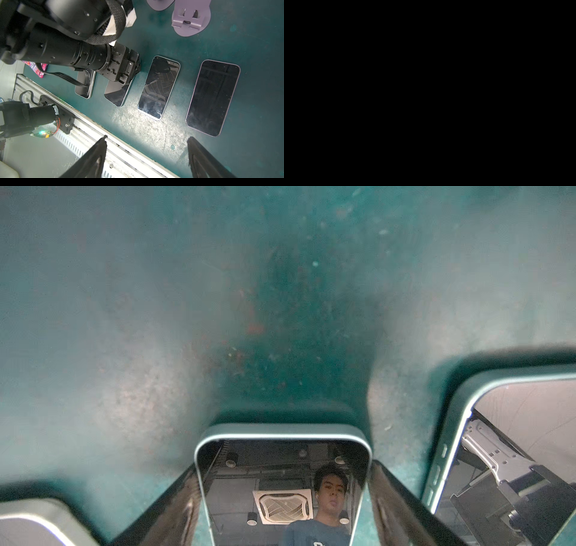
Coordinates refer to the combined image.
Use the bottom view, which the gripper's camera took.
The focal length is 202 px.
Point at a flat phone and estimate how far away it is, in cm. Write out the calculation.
Pixel: (282, 497)
Edges: (199, 484), (364, 484)
Size in the image = 364 - 199 = 165 px
Real size ≈ 7.3 cm
Distance = focal length × real size / size in the image = 202 × 7.3 / 165 = 8.9 cm
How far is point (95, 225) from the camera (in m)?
0.061
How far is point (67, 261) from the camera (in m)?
0.064
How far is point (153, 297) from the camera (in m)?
0.068
